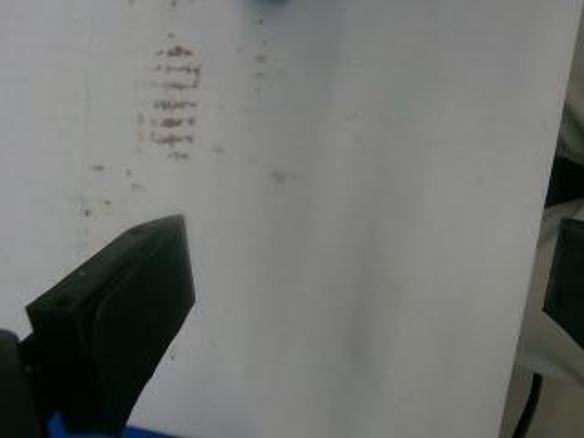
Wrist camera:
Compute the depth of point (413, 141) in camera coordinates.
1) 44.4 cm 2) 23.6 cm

2) 23.6 cm

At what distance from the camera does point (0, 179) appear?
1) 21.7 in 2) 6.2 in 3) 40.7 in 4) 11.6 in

4) 11.6 in

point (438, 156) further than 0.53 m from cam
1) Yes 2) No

2) No

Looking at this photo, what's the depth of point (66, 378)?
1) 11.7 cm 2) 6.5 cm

2) 6.5 cm

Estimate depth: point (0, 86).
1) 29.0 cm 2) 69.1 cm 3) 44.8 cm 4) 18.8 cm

1) 29.0 cm

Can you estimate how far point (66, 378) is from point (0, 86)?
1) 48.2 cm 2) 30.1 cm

2) 30.1 cm

